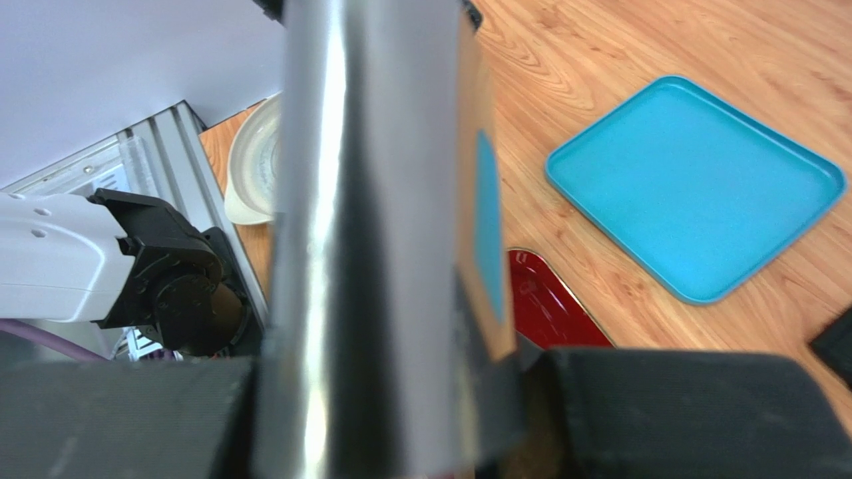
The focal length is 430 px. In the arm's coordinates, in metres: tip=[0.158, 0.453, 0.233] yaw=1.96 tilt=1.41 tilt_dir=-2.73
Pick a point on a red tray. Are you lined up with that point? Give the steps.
Red tray: at (554, 321)
Spot straight below the gripper: (459, 397)
Gap right in the image ≈ 0.079 m
Gap up in the image ≈ 0.056 m
Image right, in the arm's axes = (cos(yaw), sin(yaw)) = (cos(1.96), sin(1.96)) = (-0.379, 0.925)
Image up, in the arm's axes = (-sin(yaw), cos(yaw)) = (-0.925, -0.379)
Move = gap right × image right + gap up × image up = 0.079 × (-0.379, 0.925) + 0.056 × (-0.925, -0.379) = (-0.082, 0.052) m
New position = tip + move = (0.158, 0.453) + (-0.082, 0.052) = (0.076, 0.505) m
Length of the move = √((-0.082)² + 0.052²) = 0.097 m
Lined up (within 0.02 m)? 0.097 ≥ 0.02, so no
